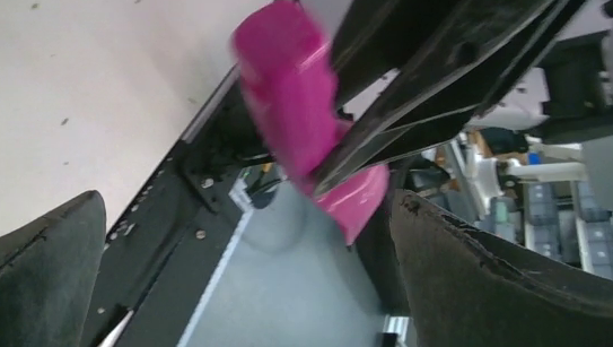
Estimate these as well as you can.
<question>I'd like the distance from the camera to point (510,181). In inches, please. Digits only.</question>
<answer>56.9</answer>
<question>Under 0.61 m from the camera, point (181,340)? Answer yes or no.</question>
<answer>Yes</answer>
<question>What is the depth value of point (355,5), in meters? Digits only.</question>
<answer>0.190</answer>
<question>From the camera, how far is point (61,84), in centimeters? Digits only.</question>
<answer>37.8</answer>
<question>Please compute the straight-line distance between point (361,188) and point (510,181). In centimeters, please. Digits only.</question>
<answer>133.2</answer>
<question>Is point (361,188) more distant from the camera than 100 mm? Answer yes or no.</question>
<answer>Yes</answer>
